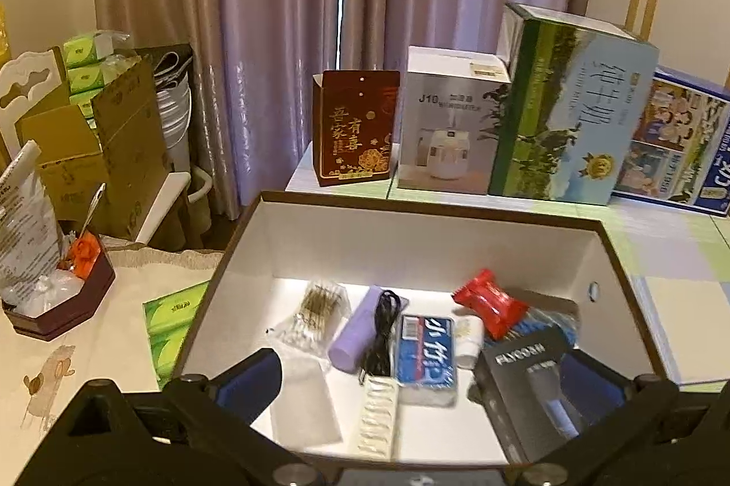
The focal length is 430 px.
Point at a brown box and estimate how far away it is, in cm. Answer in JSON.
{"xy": [124, 155], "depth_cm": 83.5}
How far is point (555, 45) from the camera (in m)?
0.47
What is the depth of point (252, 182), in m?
1.61
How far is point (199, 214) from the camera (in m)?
1.42
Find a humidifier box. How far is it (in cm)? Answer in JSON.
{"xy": [455, 93], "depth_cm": 52.2}
